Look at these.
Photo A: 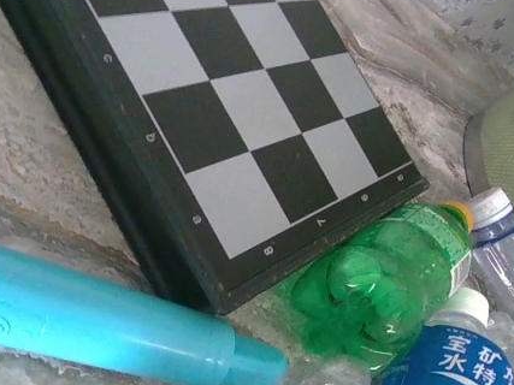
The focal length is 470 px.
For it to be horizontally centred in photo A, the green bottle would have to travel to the left.
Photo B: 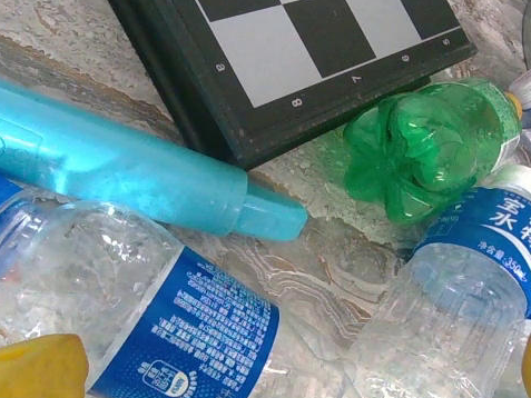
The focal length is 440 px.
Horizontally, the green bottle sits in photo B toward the right.
